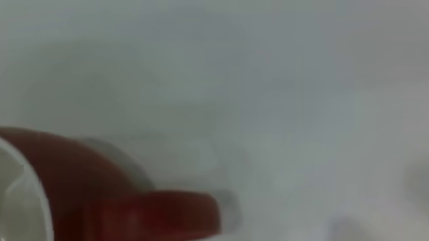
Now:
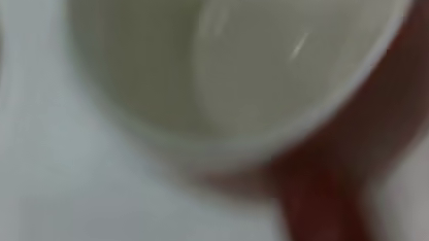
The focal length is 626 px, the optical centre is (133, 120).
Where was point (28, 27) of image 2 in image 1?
out of view
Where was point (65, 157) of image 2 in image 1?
out of view
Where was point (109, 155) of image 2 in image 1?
out of view
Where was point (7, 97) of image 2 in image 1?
out of view
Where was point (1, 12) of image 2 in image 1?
out of view
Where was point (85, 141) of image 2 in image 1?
out of view
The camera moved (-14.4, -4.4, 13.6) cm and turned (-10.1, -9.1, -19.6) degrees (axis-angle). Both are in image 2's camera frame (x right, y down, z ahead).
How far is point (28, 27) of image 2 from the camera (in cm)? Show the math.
Same point in image 1: out of view, so can't triangulate
Estimated depth ≈ 25.2 cm
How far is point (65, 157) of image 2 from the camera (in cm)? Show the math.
Same point in image 1: out of view, so can't triangulate
Estimated depth ≈ 23.6 cm
